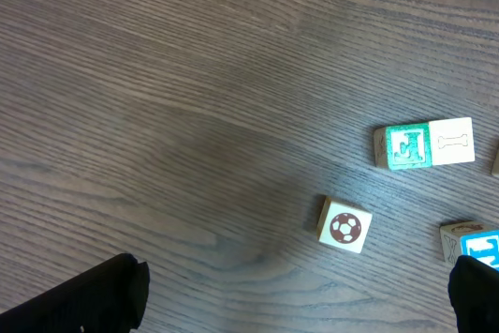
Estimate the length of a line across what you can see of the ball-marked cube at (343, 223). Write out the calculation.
Actual size ≈ 3.1 cm
Edges: (337, 246), (349, 204)
Size in the image = √((349 − 337)² + (246 − 204)²) = 44 px
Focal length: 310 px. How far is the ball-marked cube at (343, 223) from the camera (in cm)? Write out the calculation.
Distance = focal length × actual size ÷ size in the image = 310 × 3.1 ÷ 44 = 21.8 cm
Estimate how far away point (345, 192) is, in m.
0.24
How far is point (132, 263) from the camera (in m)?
0.10
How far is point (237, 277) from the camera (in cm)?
24.3
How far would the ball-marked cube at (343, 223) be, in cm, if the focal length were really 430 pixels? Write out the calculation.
Distance = focal length × actual size ÷ size in the image = 430 × 3.1 ÷ 44 = 30.3 cm
